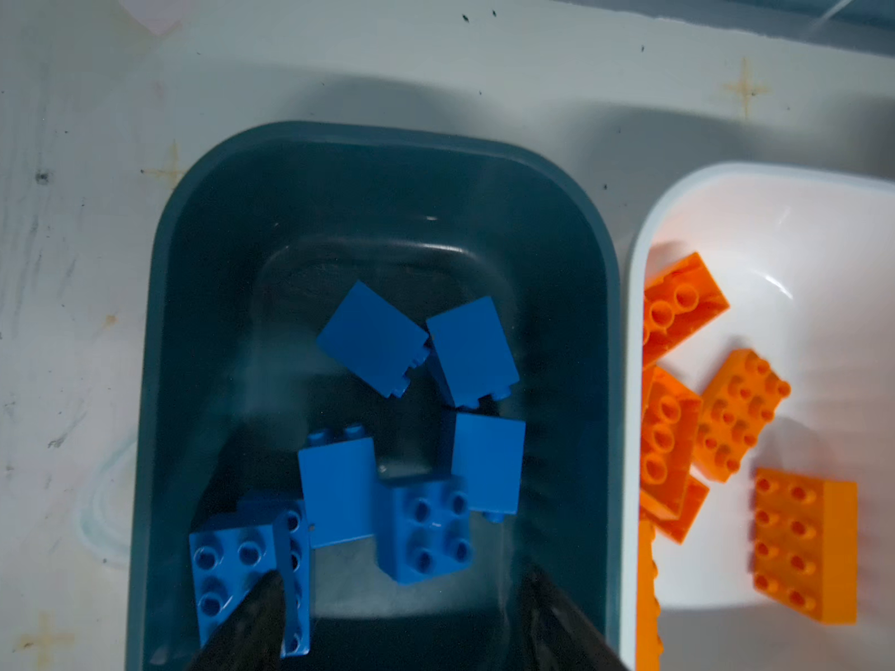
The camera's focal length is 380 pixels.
(1) Would the left-right distance between the small orange studded plastic brick located at (804, 509) and the small blue lego located at (371, 339) start shrinking if the small orange studded plastic brick located at (804, 509) rolled toward the left of the picture?
Solution: Yes.
(2) If the small orange studded plastic brick located at (804, 509) slides left in the image, does the sideways gap between it and the small blue lego located at (371, 339) get smaller?
Solution: Yes.
(3) Suppose the image is cut in two down the middle and only the right piece is saved. Is the part of the white rounded plastic tub located at (826, 253) in the saved piece?
Solution: Yes.
